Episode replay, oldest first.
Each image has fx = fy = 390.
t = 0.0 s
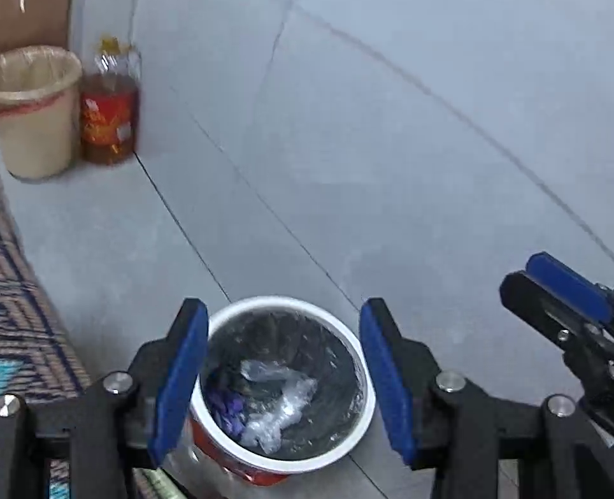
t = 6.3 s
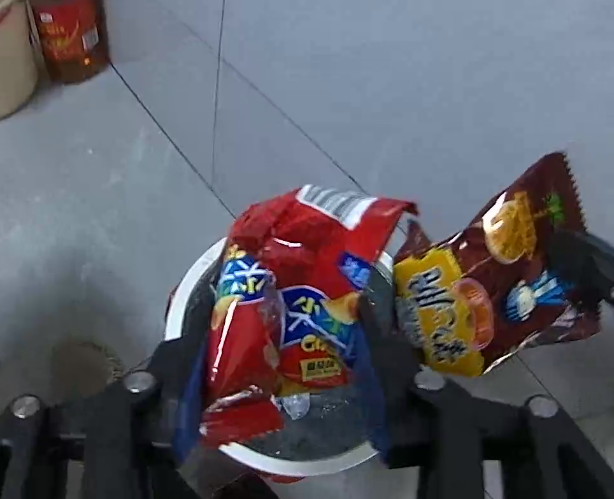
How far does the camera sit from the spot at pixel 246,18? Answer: 360mm.
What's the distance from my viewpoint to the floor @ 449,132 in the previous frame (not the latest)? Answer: 358mm.
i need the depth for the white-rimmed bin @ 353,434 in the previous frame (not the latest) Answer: 452mm.
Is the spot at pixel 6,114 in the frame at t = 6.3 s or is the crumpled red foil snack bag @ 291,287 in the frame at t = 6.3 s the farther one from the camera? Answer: The spot at pixel 6,114 in the frame at t = 6.3 s.
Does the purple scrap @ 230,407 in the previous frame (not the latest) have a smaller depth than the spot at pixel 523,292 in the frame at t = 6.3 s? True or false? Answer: False.
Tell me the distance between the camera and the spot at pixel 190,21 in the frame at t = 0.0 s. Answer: 624mm.
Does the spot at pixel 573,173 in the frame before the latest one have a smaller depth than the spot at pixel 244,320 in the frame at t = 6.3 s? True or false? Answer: False.
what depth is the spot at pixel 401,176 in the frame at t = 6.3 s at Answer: 335mm.
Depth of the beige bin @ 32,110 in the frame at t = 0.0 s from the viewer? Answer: 676mm.
